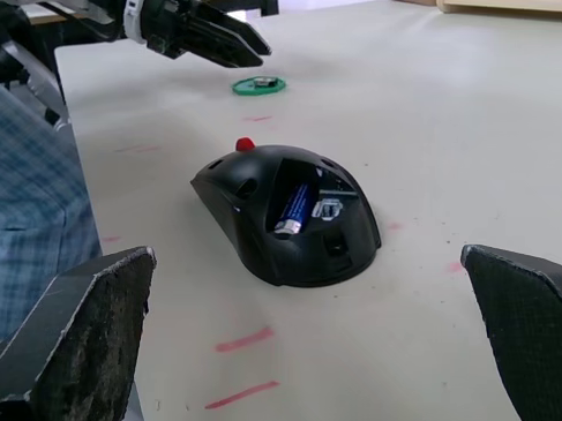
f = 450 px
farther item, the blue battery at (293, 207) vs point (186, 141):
point (186, 141)
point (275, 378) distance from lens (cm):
14
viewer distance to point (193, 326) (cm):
16
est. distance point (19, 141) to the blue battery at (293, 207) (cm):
62
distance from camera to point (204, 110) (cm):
38
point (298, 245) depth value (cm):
18
